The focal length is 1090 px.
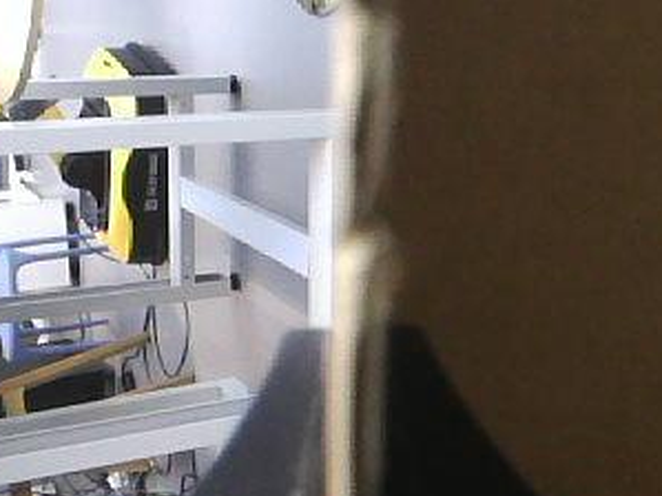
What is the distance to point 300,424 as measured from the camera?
3.76 inches

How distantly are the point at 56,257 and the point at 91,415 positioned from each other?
6.540 feet

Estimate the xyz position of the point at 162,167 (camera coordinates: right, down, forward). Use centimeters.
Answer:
(-49.0, -23.6, 318.8)

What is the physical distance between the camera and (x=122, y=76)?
3181 millimetres

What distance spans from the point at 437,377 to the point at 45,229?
172.44 inches

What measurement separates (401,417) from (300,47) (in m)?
2.443

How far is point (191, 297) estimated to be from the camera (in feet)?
10.238

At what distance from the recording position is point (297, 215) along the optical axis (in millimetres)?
2556

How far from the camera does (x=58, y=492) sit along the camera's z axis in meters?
3.346

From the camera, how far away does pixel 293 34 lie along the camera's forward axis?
2.521 meters

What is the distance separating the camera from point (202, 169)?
3074 mm

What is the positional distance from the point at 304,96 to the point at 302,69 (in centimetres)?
6.2

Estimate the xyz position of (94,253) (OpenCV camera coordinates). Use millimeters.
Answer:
(-852, 17, 3990)

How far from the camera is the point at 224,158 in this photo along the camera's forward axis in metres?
2.933

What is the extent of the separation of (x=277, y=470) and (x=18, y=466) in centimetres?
197.5

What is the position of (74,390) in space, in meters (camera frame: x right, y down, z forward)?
(-0.819, 0.450, 3.600)

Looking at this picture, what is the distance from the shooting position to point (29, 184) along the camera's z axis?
4515mm
